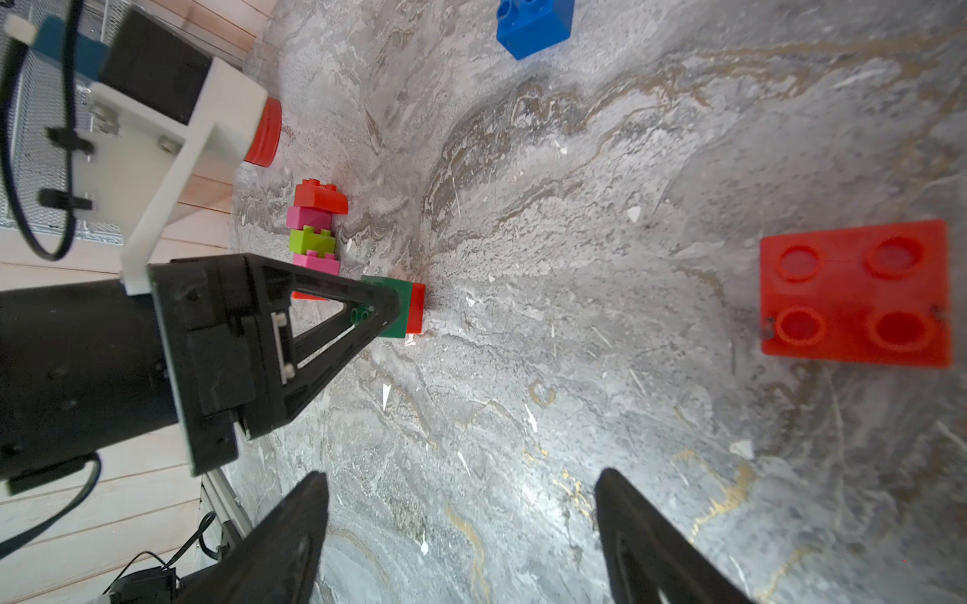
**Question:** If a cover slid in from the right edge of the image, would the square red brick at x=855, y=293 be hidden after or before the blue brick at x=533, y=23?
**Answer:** before

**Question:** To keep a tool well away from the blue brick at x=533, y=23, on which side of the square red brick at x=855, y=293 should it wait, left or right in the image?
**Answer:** right

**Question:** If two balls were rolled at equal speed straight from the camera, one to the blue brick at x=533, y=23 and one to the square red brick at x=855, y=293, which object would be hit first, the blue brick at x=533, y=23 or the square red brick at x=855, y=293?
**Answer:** the square red brick

